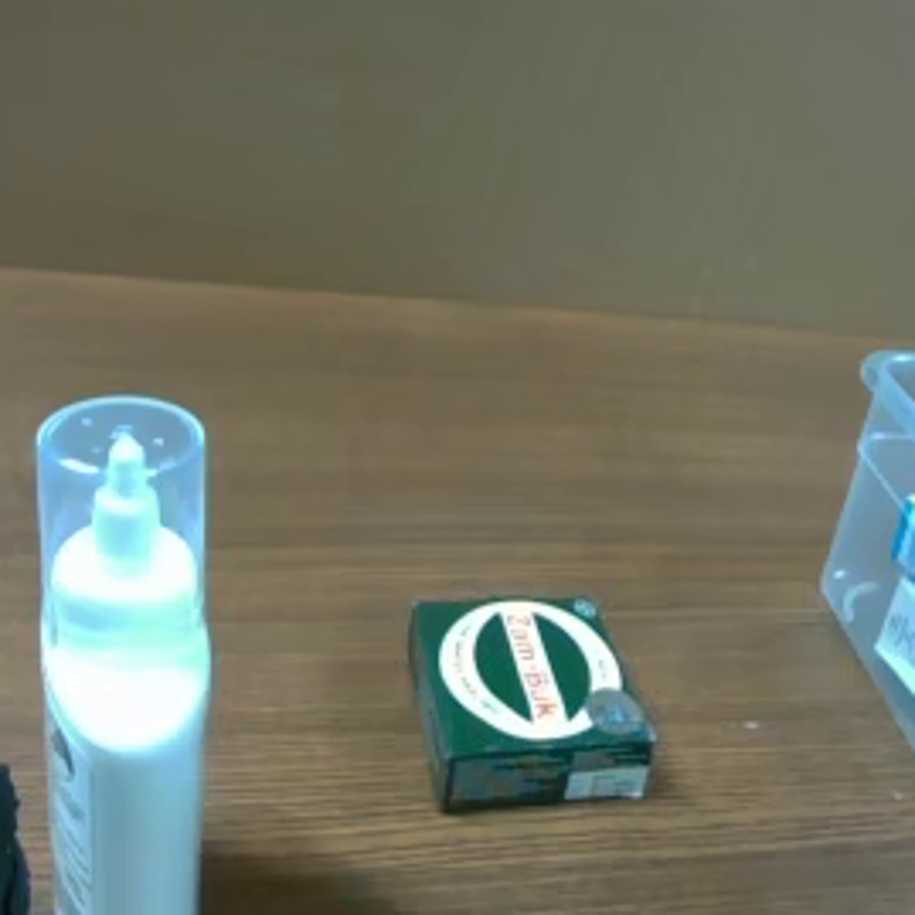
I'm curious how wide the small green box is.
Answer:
I'd put it at 2.5 inches.
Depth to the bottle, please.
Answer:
Its depth is about 7.9 inches.
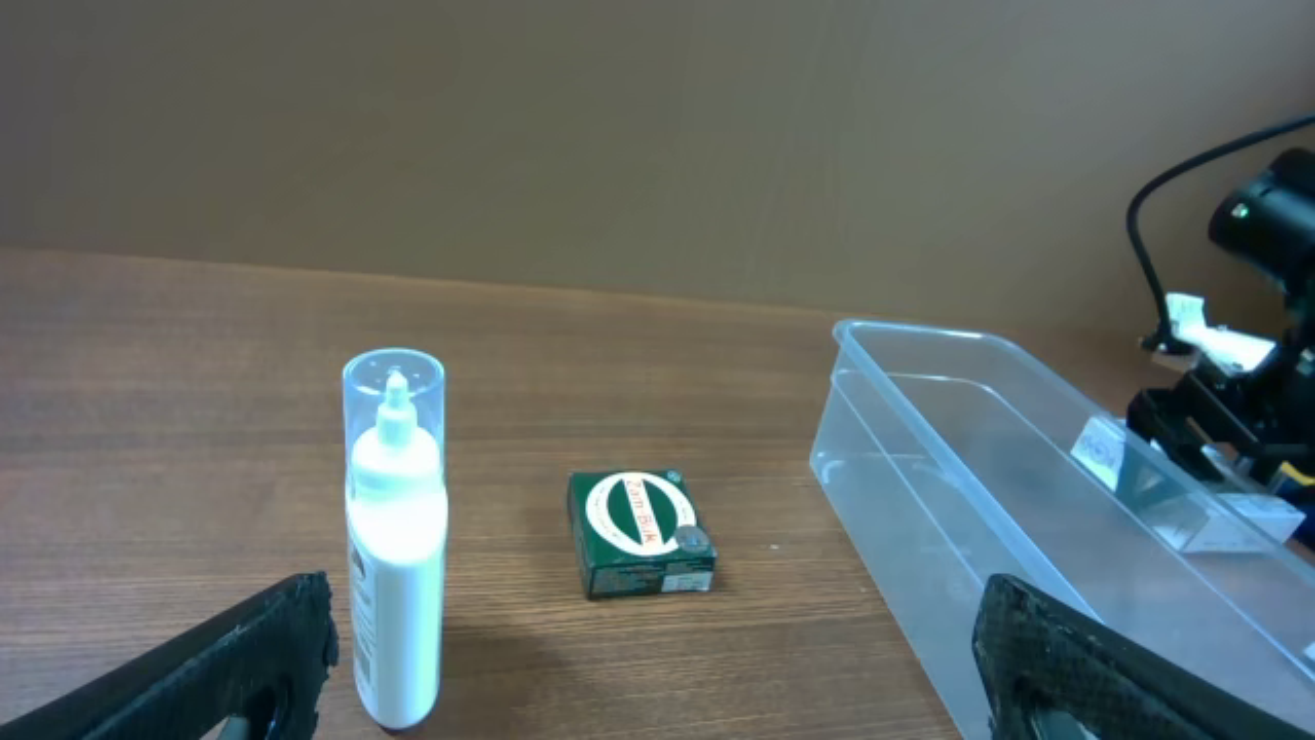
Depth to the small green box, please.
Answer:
Its depth is about 12.4 inches.
